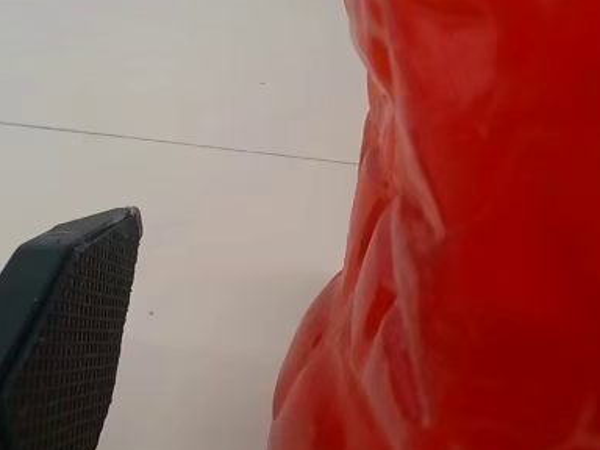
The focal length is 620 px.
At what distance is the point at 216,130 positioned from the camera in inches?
8.99

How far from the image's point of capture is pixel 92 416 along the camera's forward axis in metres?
0.077

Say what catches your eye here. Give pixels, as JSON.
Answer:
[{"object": "red drink", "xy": [532, 155]}]

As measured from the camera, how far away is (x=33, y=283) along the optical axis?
0.069 metres

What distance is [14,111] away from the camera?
23.5 centimetres

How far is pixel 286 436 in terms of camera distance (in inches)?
4.06

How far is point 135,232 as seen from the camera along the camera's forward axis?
3.81 inches

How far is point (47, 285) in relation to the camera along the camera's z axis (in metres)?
0.069
